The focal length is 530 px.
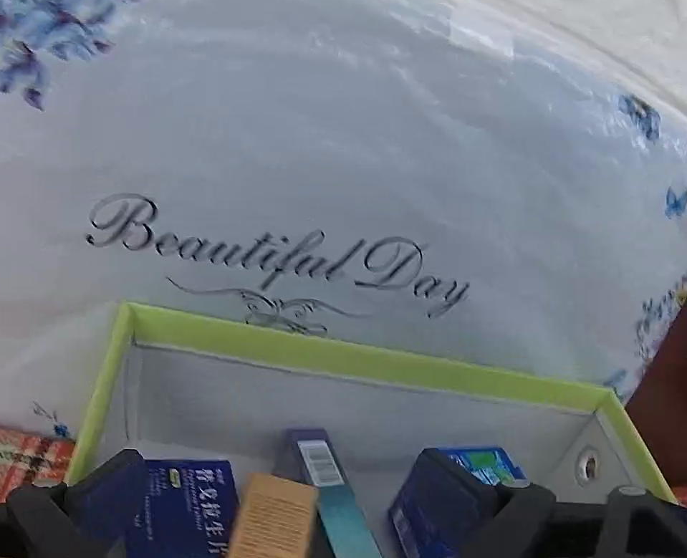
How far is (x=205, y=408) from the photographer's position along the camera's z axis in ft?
0.849

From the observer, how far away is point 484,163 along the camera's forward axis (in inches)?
8.80

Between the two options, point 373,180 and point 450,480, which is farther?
point 373,180

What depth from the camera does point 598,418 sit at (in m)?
0.295

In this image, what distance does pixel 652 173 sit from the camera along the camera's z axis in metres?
0.238

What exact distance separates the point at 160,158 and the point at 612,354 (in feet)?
0.880

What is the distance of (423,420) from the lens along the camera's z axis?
279 mm

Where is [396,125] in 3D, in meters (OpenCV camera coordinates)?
(0.022, -0.062, 0.210)

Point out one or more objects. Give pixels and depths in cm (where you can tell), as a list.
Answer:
- dark blue carton (183,516): 22.1 cm
- plastic-wrapped floral pillow (258,151): 20.6 cm
- green-rimmed storage box (359,355): 25.5 cm
- tan carton (269,541): 19.7 cm
- blue pack (438,516)
- long teal carton (334,502): 23.1 cm

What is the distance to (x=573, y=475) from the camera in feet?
0.996

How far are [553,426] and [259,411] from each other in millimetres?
177

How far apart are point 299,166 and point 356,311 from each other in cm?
7.5

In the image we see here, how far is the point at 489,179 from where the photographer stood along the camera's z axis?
0.746 feet

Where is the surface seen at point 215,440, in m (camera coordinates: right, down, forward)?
(-0.068, 0.086, 0.268)

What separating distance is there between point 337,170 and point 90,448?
0.467 feet

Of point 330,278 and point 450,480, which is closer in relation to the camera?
point 450,480

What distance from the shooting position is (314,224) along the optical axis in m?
0.225

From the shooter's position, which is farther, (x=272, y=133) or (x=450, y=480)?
(x=272, y=133)
